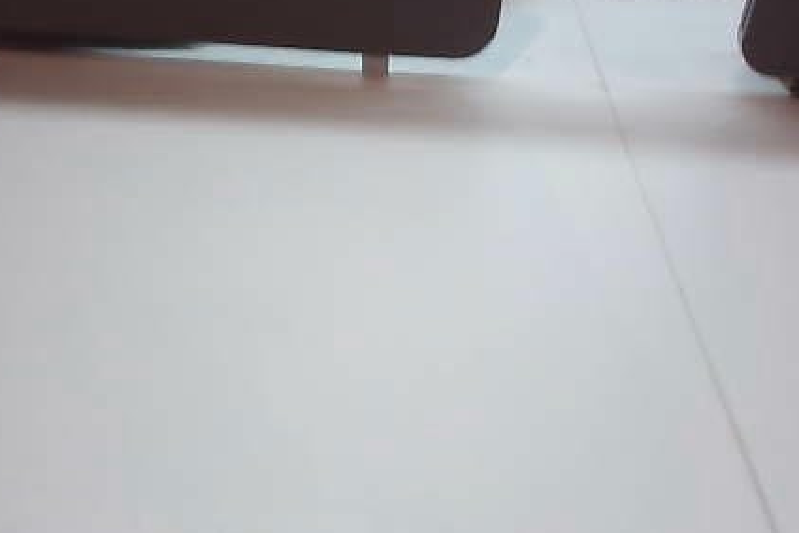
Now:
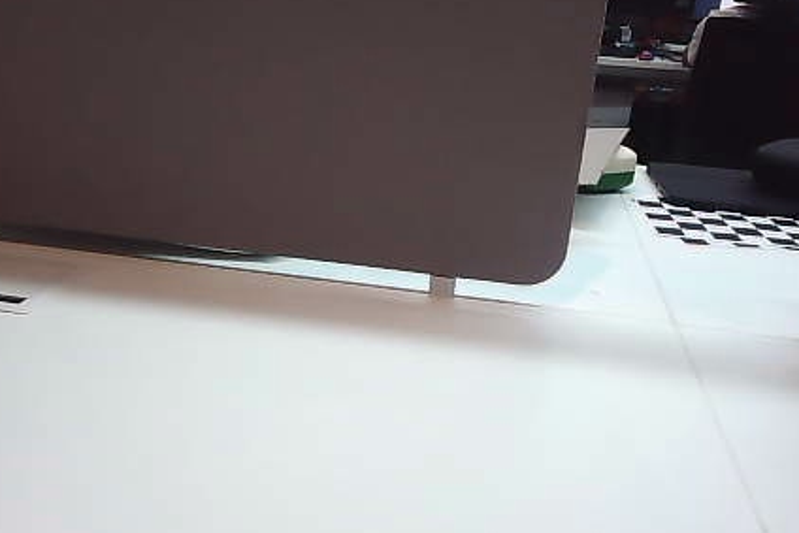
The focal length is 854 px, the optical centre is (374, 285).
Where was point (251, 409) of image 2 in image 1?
[201, 218]
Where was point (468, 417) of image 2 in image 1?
[411, 207]
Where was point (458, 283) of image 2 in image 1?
[392, 60]
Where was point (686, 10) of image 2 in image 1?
out of view
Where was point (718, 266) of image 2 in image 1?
[649, 18]
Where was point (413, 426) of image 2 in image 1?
[360, 222]
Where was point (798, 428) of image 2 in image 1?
[717, 191]
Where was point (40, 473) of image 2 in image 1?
[6, 302]
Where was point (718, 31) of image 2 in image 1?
out of view
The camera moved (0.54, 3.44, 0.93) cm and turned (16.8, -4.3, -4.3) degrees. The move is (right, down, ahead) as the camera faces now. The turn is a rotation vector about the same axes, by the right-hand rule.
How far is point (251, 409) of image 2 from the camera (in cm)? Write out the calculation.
Match in image 1: (201, 218)
Lens distortion: small
Without the rotation = (201, 218) rotated by (-16.8, 4.3, 4.3) degrees = (261, 460)
Parallax in y = 460 - 409 = 51 px
Pixels from centre = 460 - 285 = 175 px
Depth = (focal length * move down - pixels from centre * move ahead) / parallax = (854 * 3.44 - 175 * 0.93) / 51 = (2937.76 - 162.75) / 51 = 2775.01 / 51 = 54.4 cm
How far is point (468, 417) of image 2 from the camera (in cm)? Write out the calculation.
Match in image 1: (411, 207)
Lens distortion: small
Without the rotation = (411, 207) rotated by (-16.8, 4.3, 4.3) degrees = (473, 466)
Parallax in y = 466 - 417 = 49 px
Pixels from centre = 466 - 285 = 181 px
Depth = (focal length * move down - pixels from centre * move ahead) / parallax = (854 * 3.44 - 181 * 0.93) / 49 = (2937.76 - 168.33) / 49 = 2769.43 / 49 = 56.5 cm
